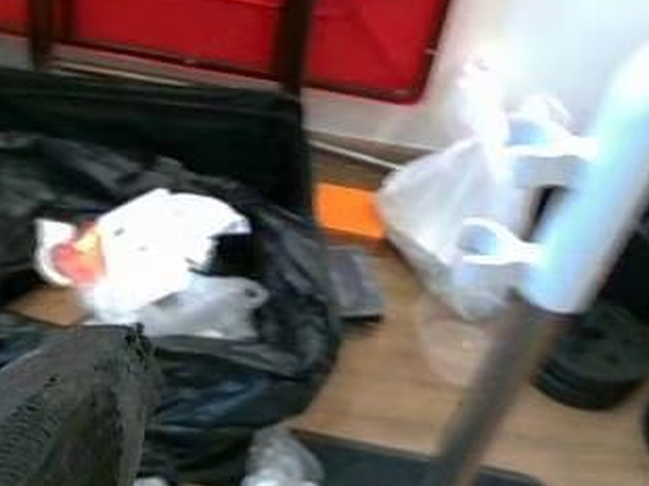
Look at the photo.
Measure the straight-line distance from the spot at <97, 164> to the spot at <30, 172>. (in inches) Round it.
3 inches

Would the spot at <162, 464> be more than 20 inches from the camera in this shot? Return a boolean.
true

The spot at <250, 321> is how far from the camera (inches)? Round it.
41 inches

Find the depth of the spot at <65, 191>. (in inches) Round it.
45 inches

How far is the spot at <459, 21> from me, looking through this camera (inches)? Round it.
57 inches

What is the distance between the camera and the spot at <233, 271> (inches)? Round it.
44 inches

